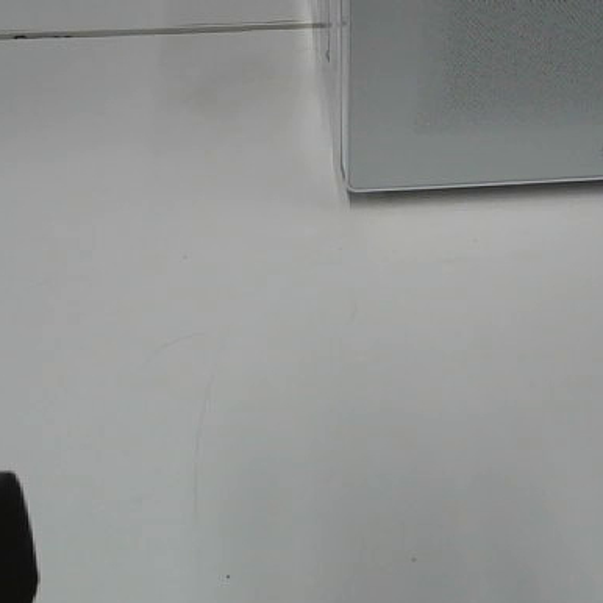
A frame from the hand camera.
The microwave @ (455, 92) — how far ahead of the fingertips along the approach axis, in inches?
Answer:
15.9 in
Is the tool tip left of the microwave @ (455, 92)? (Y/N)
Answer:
Y
